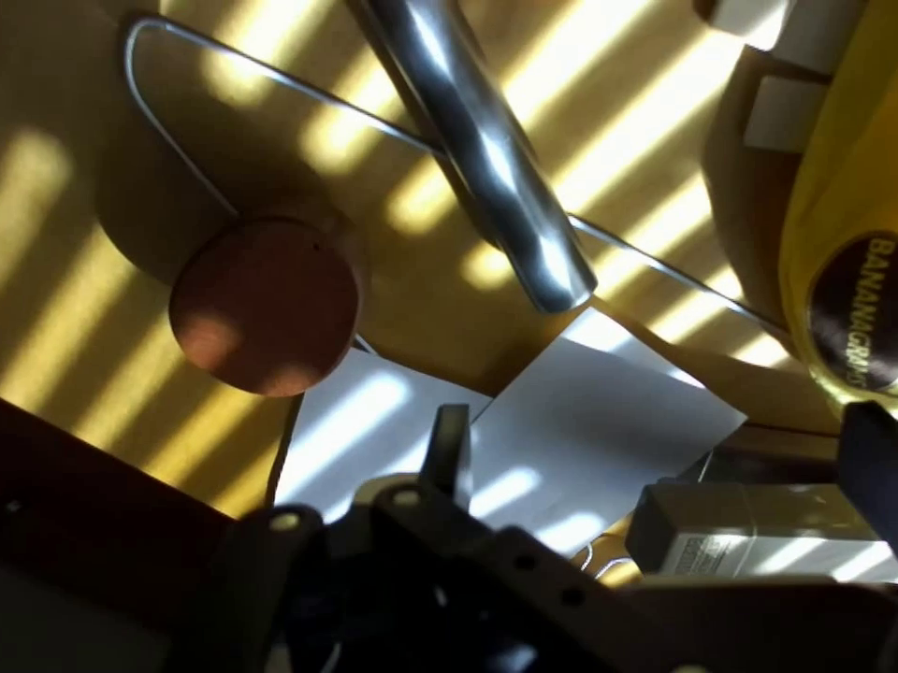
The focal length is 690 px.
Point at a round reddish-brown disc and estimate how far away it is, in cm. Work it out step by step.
Location: (265, 305)
Endpoints: (190, 258), (348, 350)
Span in pixels = sqrt((348 - 190)^2 + (350 - 258)^2) = 183 px
Real span: about 5.1 cm
Distance from the camera = focal length * real span / span in pixels = 690 * 5.1 / 183 = 19.2 cm
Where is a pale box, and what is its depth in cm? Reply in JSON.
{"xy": [782, 515], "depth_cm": 23.0}
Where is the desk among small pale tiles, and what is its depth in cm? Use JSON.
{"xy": [760, 176], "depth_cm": 20.3}
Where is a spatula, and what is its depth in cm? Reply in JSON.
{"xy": [503, 169], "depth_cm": 18.8}
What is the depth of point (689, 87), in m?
0.189
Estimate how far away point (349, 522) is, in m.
0.116
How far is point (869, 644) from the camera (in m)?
0.084
